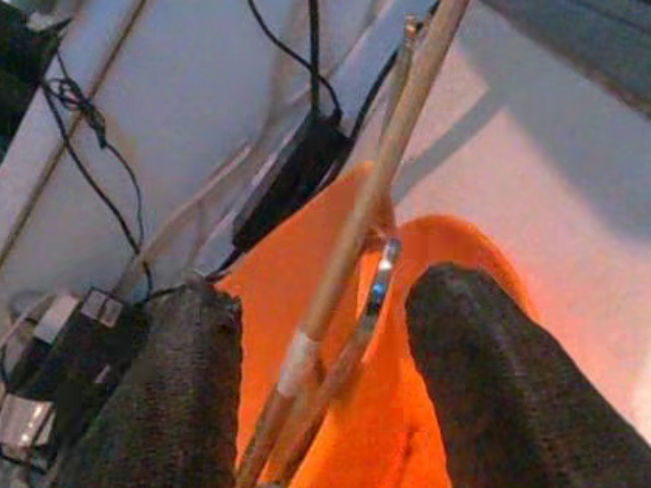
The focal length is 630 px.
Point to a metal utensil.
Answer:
[371,294]

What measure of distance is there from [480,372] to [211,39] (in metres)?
0.471

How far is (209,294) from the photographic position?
94mm

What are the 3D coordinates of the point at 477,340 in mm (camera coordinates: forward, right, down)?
(81, 19, 12)

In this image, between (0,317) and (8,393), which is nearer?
(8,393)

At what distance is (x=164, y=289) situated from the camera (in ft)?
2.029

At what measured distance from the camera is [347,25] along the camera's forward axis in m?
0.505

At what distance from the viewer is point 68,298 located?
576 mm

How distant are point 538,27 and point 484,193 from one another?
4.42 inches

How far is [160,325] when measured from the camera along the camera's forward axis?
8.6 centimetres

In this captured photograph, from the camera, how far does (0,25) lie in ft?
1.765

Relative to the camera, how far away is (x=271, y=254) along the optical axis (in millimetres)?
279

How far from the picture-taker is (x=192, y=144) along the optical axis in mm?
548

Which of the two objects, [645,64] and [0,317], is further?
[0,317]

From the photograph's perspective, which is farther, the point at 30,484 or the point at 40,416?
the point at 30,484

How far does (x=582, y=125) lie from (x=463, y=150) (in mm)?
83

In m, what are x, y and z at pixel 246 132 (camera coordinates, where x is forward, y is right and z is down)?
(0.541, -0.069, -0.096)

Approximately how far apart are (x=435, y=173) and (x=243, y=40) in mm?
243
